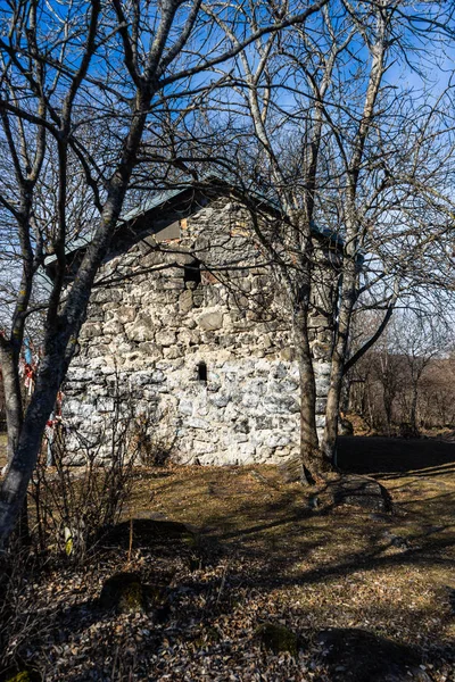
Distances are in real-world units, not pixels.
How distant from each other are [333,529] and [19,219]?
149 inches

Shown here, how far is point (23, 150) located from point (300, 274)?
3.21 metres

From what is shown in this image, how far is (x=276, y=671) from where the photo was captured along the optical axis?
2.57m

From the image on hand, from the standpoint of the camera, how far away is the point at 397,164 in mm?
5074

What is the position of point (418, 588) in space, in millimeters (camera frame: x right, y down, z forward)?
(1356, 1760, 3688)

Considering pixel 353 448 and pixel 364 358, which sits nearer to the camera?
pixel 353 448

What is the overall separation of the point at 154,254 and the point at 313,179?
429 centimetres

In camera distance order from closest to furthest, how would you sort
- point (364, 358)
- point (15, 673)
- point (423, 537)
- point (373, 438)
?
point (15, 673), point (423, 537), point (373, 438), point (364, 358)

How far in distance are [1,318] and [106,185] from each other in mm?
8102

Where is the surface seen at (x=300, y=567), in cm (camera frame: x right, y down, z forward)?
(56, 172, 394)

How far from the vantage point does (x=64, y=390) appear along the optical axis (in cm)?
753

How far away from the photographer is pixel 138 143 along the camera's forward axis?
8.86ft

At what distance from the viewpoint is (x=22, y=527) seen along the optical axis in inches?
128

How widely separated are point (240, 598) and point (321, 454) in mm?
3586

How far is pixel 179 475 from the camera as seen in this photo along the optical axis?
22.4ft

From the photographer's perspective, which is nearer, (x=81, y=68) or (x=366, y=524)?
(x=81, y=68)

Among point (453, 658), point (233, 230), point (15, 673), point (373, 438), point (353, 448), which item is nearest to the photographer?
point (15, 673)

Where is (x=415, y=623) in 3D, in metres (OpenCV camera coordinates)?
(1.15, 1.73, 3.17)

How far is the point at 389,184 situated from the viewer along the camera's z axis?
535 centimetres

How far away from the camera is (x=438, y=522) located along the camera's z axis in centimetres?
540

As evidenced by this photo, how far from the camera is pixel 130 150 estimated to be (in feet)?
8.83

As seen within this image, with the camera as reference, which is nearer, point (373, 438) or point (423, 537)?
point (423, 537)

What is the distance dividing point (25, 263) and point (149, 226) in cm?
409
